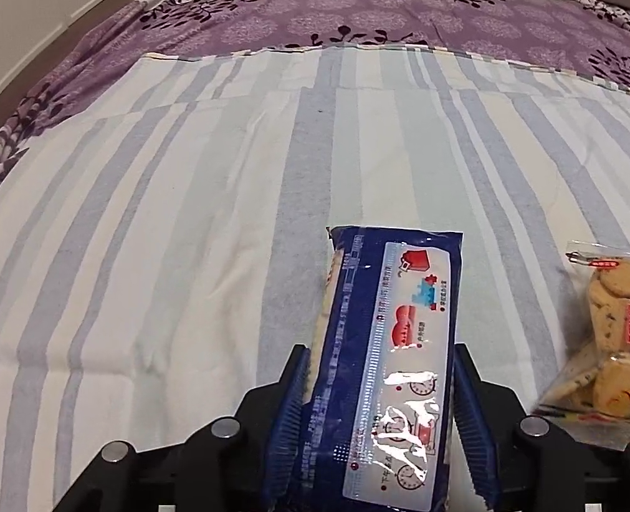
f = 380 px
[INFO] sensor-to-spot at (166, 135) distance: 11.8 inches
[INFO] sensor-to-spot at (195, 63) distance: 19.3 inches
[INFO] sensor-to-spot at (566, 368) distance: 5.4 inches
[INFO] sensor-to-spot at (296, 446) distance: 3.5 inches
